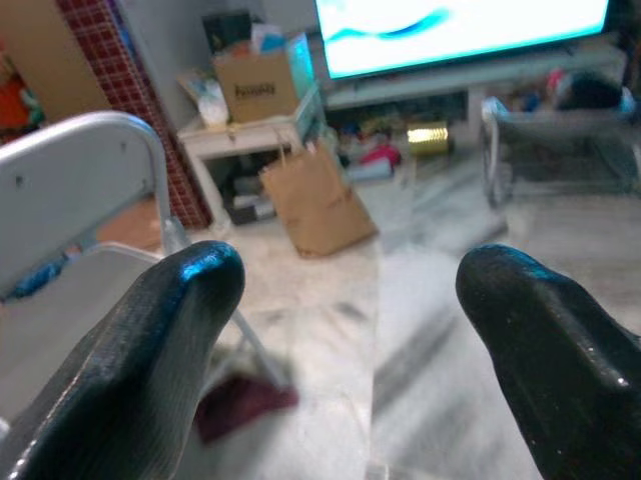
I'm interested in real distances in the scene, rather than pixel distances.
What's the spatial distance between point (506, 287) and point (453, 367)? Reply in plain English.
It comes to 96cm.
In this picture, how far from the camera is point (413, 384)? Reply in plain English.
95cm or so.
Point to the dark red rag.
(245, 410)
